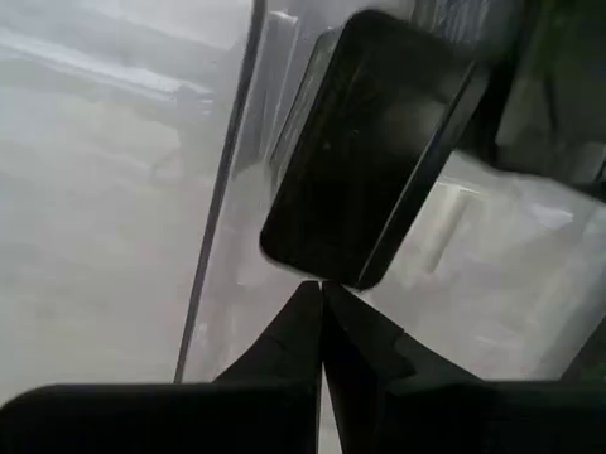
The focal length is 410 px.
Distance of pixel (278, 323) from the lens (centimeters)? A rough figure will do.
8 cm
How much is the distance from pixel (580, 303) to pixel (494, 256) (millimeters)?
54 mm
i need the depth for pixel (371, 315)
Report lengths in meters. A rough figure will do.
0.08 m
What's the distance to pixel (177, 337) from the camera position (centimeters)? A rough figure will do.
20 cm
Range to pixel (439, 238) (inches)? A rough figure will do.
7 in
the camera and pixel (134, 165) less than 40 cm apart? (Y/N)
Y
